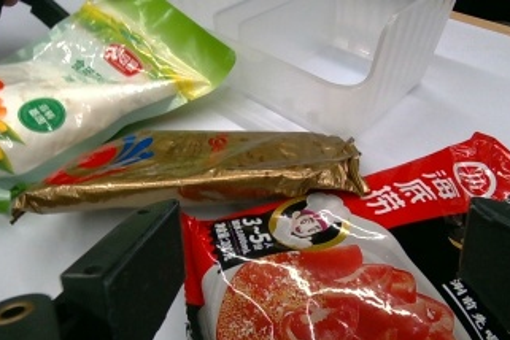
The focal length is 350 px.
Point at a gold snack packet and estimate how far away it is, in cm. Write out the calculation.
Location: (199, 167)
Edge pixels: (48, 177), (357, 155)
Apparent size = √((357 - 48)² + (177 - 155)²) = 310 px
Real size ≈ 16.8 cm
Depth = focal length × real size / apparent size = 350 × 16.8 / 310 = 19.0 cm
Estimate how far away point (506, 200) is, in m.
0.190
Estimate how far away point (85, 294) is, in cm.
6.1
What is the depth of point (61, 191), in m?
0.176
